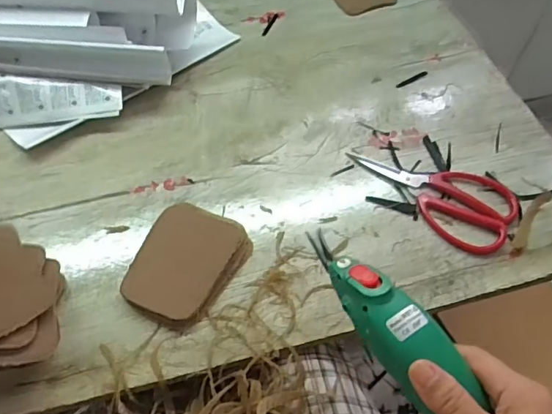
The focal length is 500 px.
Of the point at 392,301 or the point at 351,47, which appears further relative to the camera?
the point at 351,47

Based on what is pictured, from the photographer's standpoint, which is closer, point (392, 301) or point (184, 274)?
point (392, 301)

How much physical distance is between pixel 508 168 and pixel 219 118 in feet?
1.169

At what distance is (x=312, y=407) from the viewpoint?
44.8 centimetres

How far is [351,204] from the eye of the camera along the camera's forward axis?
56.9cm

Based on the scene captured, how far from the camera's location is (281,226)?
546mm

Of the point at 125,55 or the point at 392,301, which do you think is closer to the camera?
the point at 392,301

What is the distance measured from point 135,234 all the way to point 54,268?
111mm

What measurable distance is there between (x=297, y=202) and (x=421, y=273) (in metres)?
0.152

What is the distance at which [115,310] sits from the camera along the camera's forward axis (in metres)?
0.481

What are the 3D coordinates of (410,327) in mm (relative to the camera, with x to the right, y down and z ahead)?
(86, 77, 323)

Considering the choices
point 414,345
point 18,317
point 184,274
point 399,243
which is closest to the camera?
point 414,345

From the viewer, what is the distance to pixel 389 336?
1.079 ft

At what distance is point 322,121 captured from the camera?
64.3 cm

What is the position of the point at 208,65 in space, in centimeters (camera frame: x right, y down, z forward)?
(-9.5, -19.8, 69.9)

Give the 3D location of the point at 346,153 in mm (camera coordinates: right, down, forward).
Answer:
(86, -64, 613)

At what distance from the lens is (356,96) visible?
67.3cm

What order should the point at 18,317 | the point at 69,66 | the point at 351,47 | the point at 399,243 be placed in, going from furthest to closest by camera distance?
the point at 351,47 → the point at 69,66 → the point at 399,243 → the point at 18,317

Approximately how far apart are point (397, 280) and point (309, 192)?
0.455ft

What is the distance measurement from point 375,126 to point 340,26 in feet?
0.686

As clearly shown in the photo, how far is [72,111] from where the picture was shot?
23.73 inches

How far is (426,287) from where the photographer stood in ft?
1.679

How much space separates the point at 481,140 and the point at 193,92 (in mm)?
373
